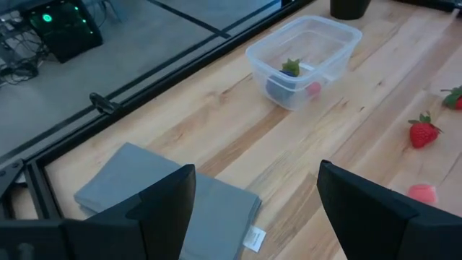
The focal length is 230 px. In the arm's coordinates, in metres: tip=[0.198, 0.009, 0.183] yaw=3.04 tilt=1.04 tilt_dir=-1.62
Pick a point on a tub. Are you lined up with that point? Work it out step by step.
Tub: at (328, 36)
Spot straight below the gripper: below the picture
Offset right in the picture ≈ 0.151 m
Offset up in the picture ≈ 0.347 m
Picture right, in the arm's axes = (cos(yaw), sin(yaw)) = (cos(3.04), sin(3.04)) = (-0.995, 0.101)
Picture up, in the arm's axes = (-sin(yaw), cos(yaw)) = (-0.101, -0.995)
Move = offset right × picture right + offset up × picture up = 0.151 × (-0.995, 0.101) + 0.347 × (-0.101, -0.995) = (-0.185, -0.330) m
Target = tip + move = (0.198, 0.009) + (-0.185, -0.330) = (0.013, -0.321) m
Length of the move = √((-0.185)² + (-0.330)²) = 0.378 m
Lined up (within 0.02 m)? 0.378 ≥ 0.02, so no
